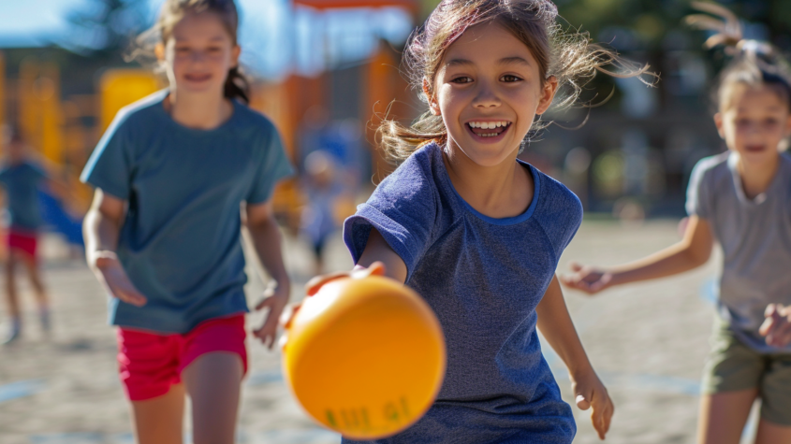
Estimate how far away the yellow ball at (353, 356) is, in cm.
140.0
